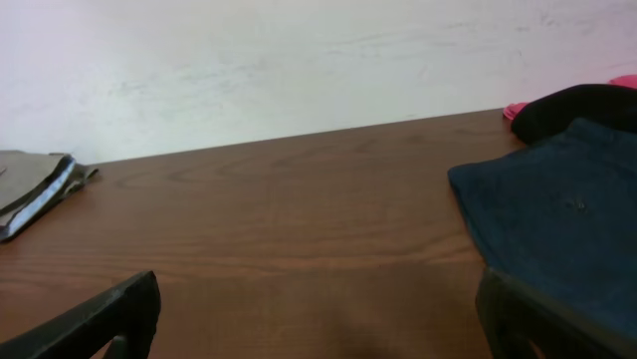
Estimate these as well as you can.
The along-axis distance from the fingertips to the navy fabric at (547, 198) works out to 23.3 cm.
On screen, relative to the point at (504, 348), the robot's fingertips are higher.
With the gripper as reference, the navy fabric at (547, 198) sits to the right.
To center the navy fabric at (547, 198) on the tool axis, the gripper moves 24.8 cm right and 9.1 cm down.
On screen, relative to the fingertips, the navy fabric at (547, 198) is higher.
